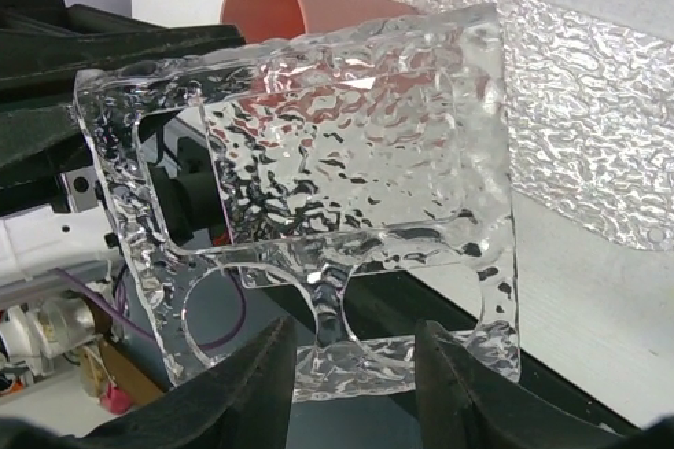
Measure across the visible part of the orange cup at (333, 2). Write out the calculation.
Actual size: about 12.2 cm
Edges: (224, 2), (400, 2)
Size in pixels = 400 - 224 = 176 px
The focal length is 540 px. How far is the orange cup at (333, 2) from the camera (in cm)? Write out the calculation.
Distance = focal length * actual size / size in pixels = 540 * 12.2 / 176 = 37.4 cm
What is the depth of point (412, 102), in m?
0.125
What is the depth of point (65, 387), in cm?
294.6
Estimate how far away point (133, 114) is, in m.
0.128
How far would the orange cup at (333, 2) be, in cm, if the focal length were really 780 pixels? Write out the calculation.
Distance = focal length * actual size / size in pixels = 780 * 12.2 / 176 = 54.1 cm
